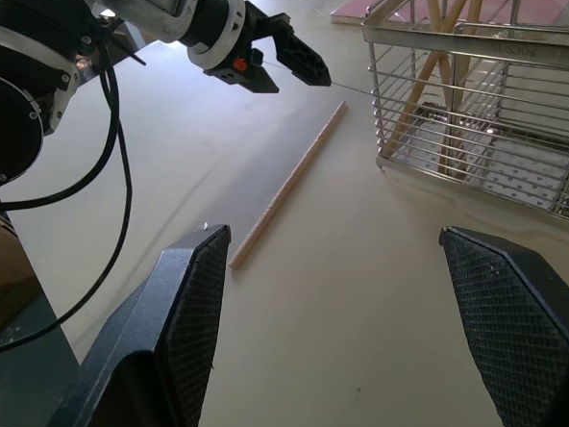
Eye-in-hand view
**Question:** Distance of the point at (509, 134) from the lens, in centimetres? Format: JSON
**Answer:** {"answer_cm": 35.8}

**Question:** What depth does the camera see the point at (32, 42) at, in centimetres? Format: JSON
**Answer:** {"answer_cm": 21.9}

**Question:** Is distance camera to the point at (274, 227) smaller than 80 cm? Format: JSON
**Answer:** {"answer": true}

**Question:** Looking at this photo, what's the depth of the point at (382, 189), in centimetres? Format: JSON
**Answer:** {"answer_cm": 34.2}

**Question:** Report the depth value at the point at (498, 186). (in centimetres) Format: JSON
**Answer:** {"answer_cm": 31.1}

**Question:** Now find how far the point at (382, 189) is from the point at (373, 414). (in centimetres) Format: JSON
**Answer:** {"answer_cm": 18.6}

